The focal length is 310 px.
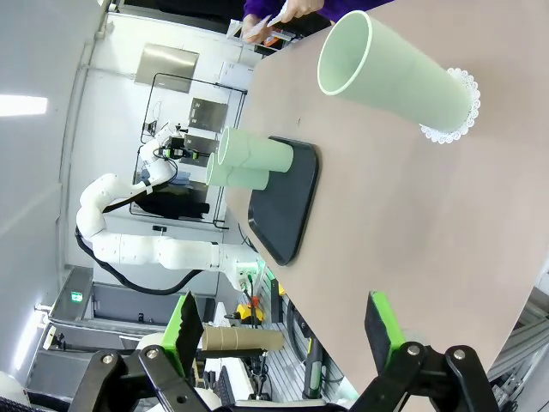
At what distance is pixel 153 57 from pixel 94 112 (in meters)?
1.14

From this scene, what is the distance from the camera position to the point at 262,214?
825mm

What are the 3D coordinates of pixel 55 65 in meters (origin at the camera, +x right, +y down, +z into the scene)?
(-2.478, -1.686, 2.540)

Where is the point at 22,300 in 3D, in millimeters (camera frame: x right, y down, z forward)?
(-2997, 991, 2681)

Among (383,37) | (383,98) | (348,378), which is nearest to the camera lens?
(383,37)

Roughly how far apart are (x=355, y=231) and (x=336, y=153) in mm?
155

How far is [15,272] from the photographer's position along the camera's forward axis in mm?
2475

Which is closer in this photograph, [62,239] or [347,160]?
[347,160]

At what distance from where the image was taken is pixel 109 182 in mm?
1083

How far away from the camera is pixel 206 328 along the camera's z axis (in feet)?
2.85

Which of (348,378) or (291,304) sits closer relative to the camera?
(348,378)

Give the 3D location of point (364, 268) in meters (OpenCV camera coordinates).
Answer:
(0.125, 0.074, 0.430)

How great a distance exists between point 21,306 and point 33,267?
577 mm

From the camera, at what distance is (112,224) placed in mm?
4169

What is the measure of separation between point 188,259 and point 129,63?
3898 mm

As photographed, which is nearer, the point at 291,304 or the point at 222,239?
the point at 291,304

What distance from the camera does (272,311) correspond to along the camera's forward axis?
3.291ft

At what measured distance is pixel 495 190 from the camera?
25.5 cm

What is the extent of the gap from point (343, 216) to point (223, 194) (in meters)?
4.20

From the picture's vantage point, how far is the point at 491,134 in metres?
0.26

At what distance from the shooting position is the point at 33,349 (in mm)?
2790

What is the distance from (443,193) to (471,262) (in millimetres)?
86

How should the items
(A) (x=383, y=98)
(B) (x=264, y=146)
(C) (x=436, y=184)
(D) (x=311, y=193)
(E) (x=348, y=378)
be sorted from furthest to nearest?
(B) (x=264, y=146)
(D) (x=311, y=193)
(E) (x=348, y=378)
(C) (x=436, y=184)
(A) (x=383, y=98)
